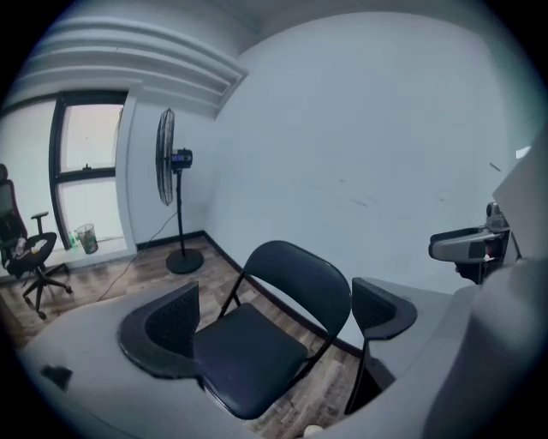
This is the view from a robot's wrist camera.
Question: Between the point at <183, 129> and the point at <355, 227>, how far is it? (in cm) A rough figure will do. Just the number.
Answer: 181

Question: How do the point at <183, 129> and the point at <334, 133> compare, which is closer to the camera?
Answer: point at <334, 133>

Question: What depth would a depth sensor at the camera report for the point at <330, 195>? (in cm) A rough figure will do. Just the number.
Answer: 64

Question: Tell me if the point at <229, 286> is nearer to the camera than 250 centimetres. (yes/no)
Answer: Yes

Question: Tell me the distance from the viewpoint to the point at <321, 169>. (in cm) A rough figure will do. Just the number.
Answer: 64

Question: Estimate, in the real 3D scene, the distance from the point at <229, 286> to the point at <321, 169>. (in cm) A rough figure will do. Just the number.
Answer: 120

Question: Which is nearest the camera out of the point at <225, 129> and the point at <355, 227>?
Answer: point at <355, 227>

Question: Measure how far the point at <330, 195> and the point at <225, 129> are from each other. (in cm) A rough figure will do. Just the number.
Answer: 125

